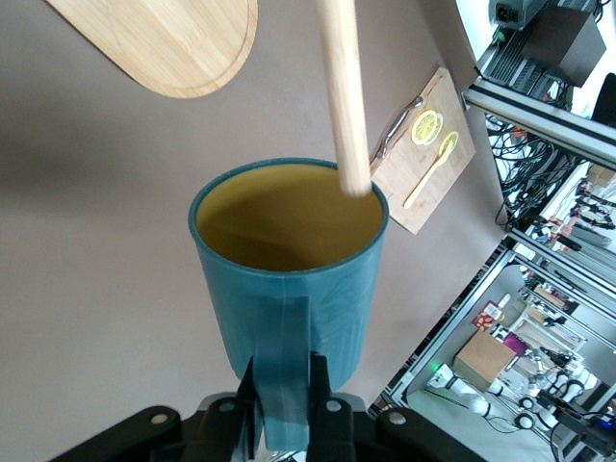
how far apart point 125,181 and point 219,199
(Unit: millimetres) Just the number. 236
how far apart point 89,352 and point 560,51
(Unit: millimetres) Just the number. 837
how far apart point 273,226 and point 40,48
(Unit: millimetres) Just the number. 219
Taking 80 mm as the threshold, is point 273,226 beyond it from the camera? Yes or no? yes
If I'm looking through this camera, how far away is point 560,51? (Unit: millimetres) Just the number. 620
